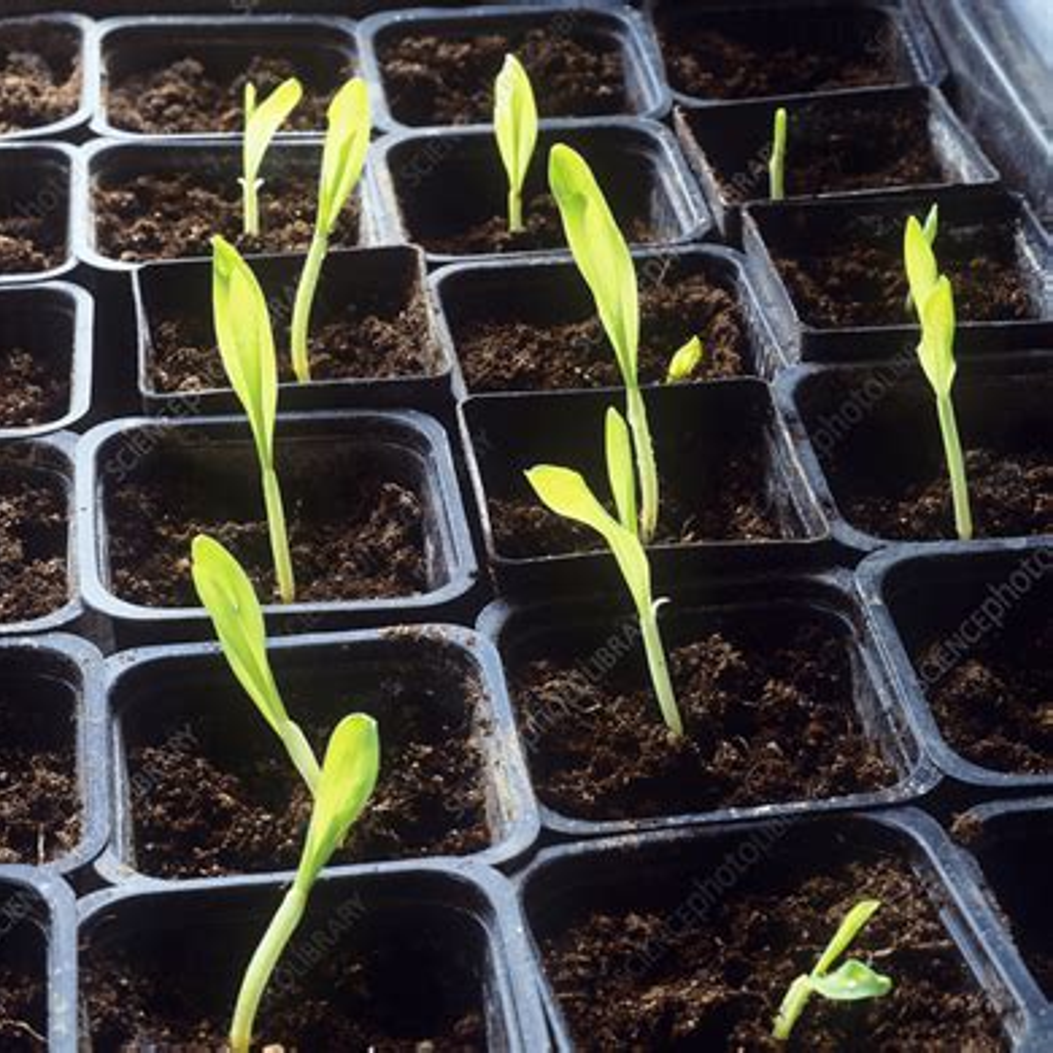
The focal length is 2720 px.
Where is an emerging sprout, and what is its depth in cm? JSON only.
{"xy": [608, 301], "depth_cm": 58.7}
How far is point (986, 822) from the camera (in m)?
0.558
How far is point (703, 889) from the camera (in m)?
0.557
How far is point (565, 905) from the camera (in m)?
0.551
